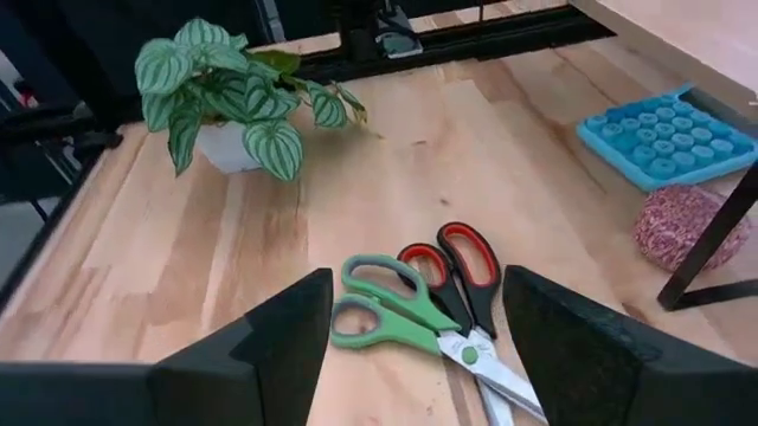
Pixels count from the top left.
Q: Facing the same way as the lens, would the speckled pink roll near column 678, row 225 be off to your right or left?
A: right
Q: If the blue moulded tray near column 666, row 133 were pushed directly away from the centre of the photo, which way would it move in the image, left or right?
A: right
